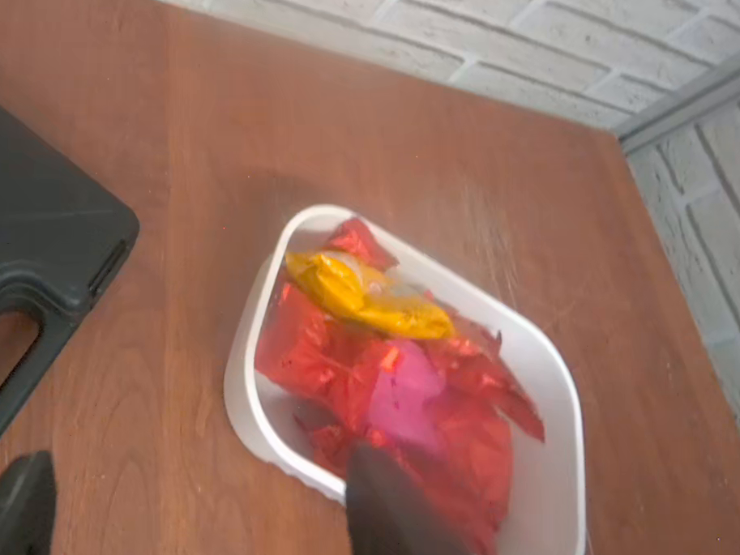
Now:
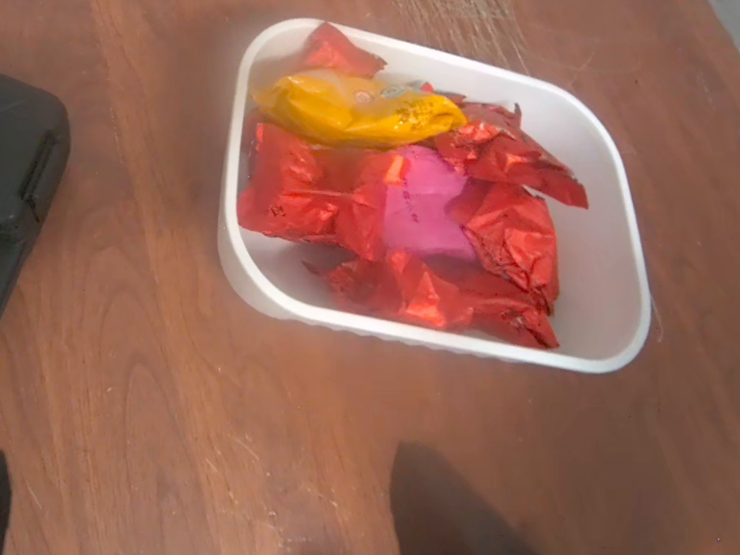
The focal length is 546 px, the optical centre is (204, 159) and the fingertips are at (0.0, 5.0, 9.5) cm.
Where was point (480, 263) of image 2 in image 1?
[444, 464]
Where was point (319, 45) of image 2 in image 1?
[348, 232]
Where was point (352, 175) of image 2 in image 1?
[353, 352]
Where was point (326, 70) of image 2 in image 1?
[349, 255]
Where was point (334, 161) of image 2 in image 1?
[339, 334]
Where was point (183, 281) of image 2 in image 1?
[187, 398]
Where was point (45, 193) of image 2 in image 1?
[104, 289]
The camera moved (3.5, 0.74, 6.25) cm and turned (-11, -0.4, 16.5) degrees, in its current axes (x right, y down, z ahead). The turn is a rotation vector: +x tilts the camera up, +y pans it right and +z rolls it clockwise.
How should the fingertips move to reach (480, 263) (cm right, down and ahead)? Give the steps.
Same point in image 1: (444, 464)
Lens distortion: small
Corrected for the turn = (444, 464) rotated by (11, 0.4, -16.5) degrees = (489, 267)
Shift in x = 489 - 480 = 9 px, too small to triangulate
Depth by eye ≈ 31.0 cm
Right of the camera ≈ 15.7 cm
Down from the camera ≈ 5.5 cm
From the fingertips = (right, down, depth) - fingertips = (15.7, 5.5, 31.0) - (0.0, 5.0, 9.5) = (15.7, 0.5, 21.5) cm
If I closed now, would that point be between the fingertips? no
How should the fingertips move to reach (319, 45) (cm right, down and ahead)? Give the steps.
Same point in image 1: (348, 232)
Lens distortion: small, but non-square pixels can throw off triangulation
Depth by eye ≈ 32.3 cm
Right of the camera ≈ 6.8 cm
Down from the camera ≈ -6.3 cm
From the fingertips = (right, down, depth) - fingertips = (6.8, -6.3, 32.3) - (0.0, 5.0, 9.5) = (6.8, -11.3, 22.8) cm
If I closed now, would that point be between the fingertips? no
